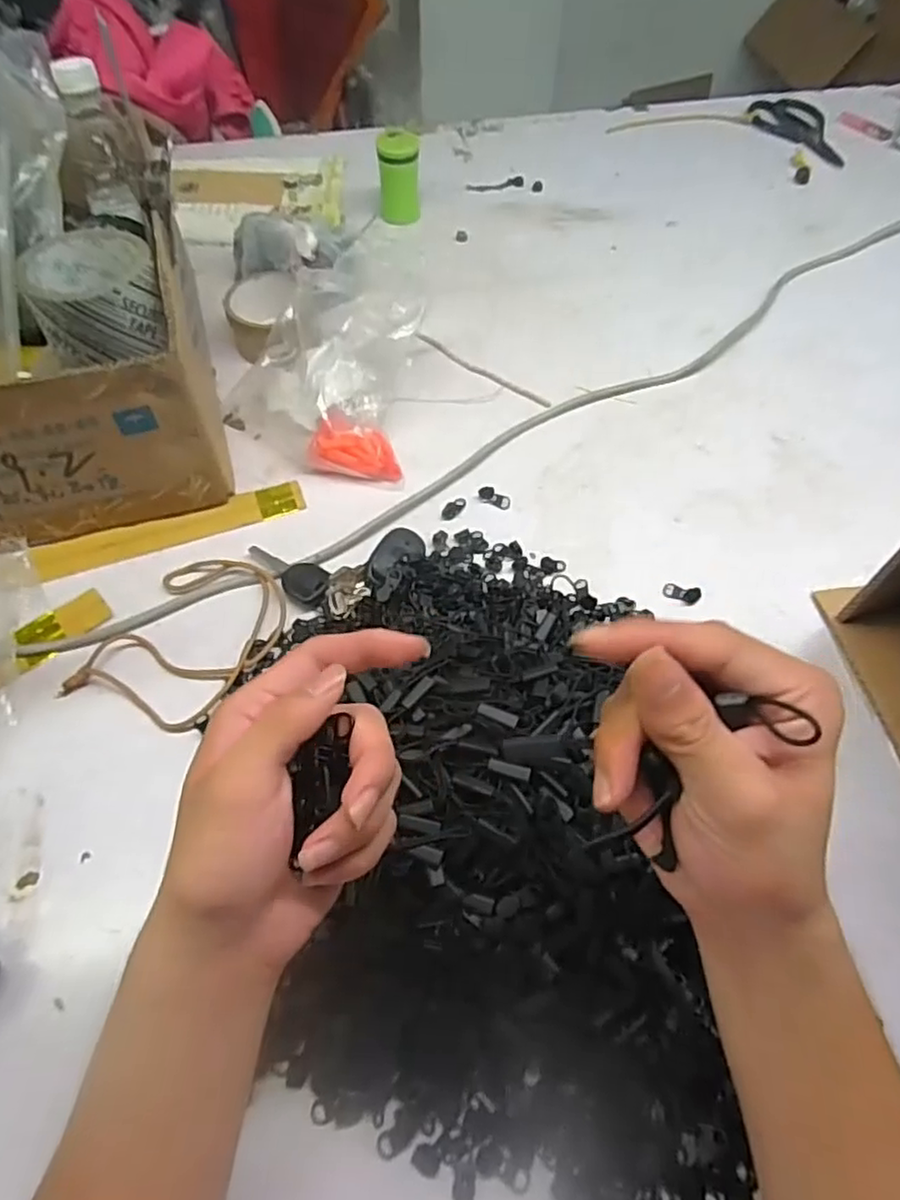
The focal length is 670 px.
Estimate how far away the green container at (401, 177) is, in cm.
76.8
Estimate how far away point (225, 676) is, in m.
0.481
